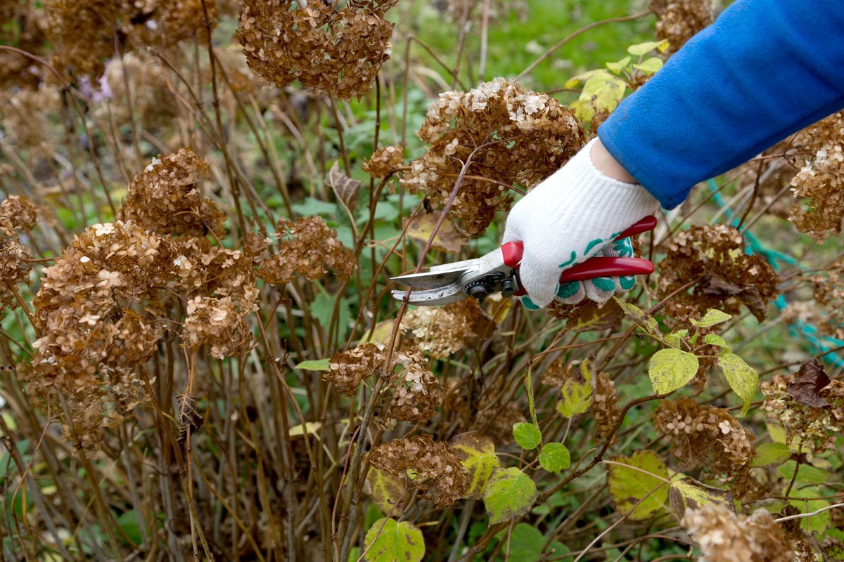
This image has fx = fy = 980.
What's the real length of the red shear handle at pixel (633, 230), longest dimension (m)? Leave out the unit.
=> 0.121
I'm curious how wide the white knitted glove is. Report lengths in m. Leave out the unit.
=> 0.107
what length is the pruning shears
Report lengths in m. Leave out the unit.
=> 0.209
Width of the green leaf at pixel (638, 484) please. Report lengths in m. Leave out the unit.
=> 0.058
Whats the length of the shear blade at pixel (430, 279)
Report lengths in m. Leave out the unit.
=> 0.060
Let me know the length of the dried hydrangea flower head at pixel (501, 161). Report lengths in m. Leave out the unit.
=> 0.140
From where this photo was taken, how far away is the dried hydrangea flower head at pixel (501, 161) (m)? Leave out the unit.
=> 0.781
